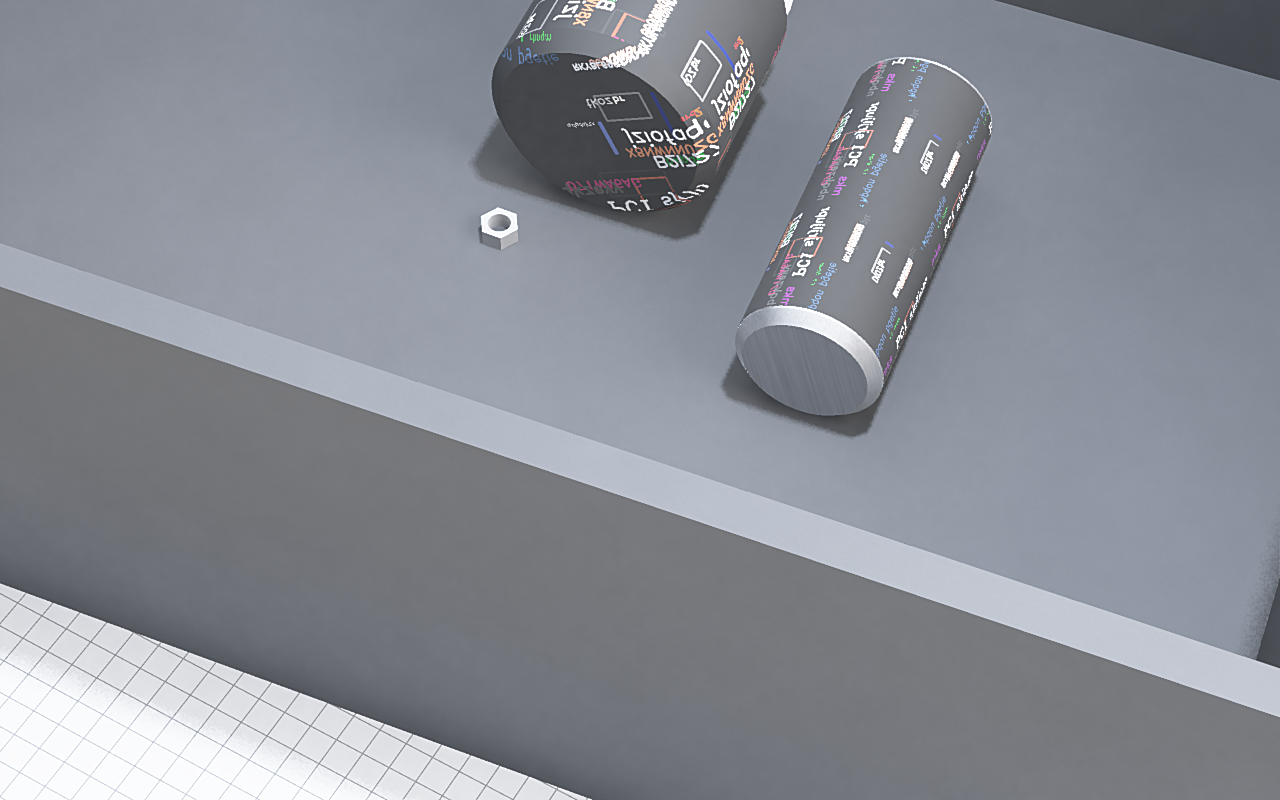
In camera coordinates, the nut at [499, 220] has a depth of 92.2 cm.
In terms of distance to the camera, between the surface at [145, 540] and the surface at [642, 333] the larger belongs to the surface at [642, 333].
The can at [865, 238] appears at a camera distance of 85.4 cm.
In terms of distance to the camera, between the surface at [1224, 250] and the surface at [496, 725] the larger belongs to the surface at [1224, 250].
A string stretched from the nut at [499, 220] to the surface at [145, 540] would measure 21.2 cm.
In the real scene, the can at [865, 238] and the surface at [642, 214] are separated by 10.7 cm, point to point.
